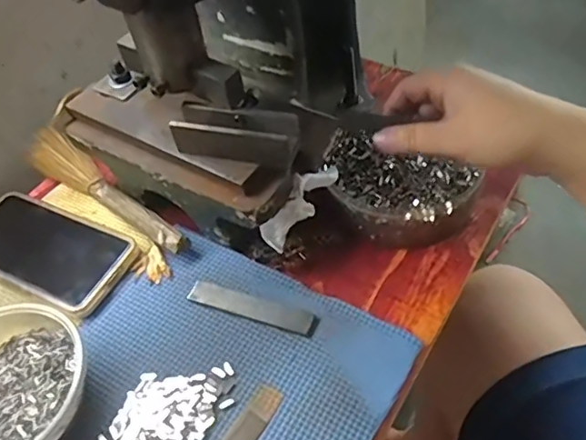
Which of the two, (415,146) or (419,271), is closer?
(415,146)

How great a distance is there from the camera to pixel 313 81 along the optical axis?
0.530m

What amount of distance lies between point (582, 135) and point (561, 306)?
277mm

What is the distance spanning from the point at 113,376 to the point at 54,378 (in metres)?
0.038

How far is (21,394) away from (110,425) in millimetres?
63

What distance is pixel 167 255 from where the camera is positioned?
452 millimetres

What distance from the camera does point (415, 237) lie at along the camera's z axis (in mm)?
433

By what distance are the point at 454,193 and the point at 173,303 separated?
237 mm

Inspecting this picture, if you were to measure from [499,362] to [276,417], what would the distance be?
0.254 meters

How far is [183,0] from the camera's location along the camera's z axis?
355 mm

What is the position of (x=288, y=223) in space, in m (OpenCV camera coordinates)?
(-0.003, 0.003, 0.433)

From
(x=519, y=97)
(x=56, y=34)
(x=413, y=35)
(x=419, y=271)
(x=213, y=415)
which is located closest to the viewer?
(x=519, y=97)

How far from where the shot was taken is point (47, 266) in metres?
0.451

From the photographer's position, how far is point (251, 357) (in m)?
0.390

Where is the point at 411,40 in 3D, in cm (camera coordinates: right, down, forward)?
(20.4, -31.0, 93.7)

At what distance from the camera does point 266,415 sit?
1.182ft

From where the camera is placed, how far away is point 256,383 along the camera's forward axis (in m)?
0.377

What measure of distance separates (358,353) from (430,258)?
0.106m

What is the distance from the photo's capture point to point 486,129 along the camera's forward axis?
33.9cm

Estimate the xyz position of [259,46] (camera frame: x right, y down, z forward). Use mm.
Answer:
(-29, -149, 472)

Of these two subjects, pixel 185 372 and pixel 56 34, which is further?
pixel 56 34

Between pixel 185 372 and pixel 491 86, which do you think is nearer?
pixel 491 86

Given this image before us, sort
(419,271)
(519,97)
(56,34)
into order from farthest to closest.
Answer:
(56,34), (419,271), (519,97)
